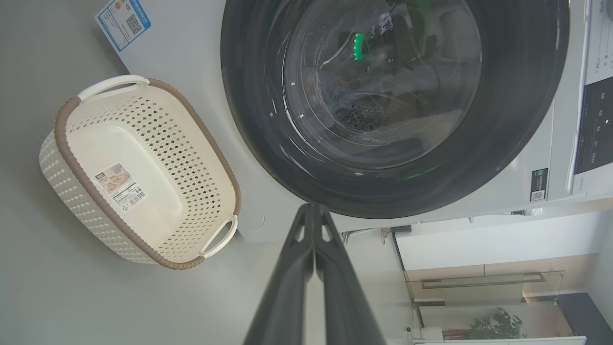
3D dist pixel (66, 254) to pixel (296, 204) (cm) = 36.9
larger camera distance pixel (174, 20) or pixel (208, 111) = pixel (208, 111)
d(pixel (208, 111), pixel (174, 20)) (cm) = 14.1
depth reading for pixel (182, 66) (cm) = 39.7
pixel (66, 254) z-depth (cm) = 33.2
